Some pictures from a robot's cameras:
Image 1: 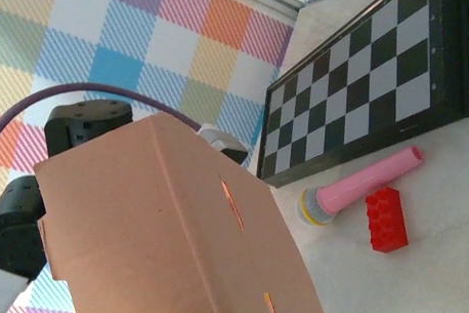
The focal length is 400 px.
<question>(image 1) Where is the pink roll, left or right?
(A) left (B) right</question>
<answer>(B)</answer>
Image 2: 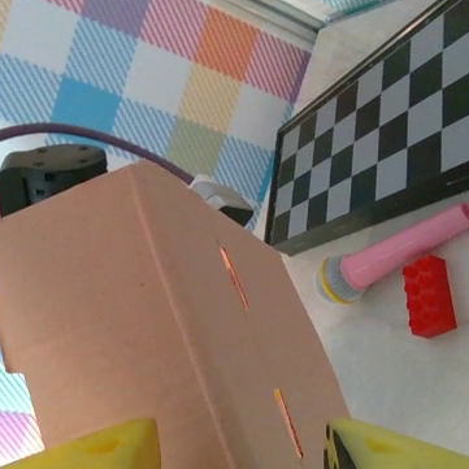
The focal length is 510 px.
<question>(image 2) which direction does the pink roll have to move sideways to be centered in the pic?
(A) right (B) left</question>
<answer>(B)</answer>
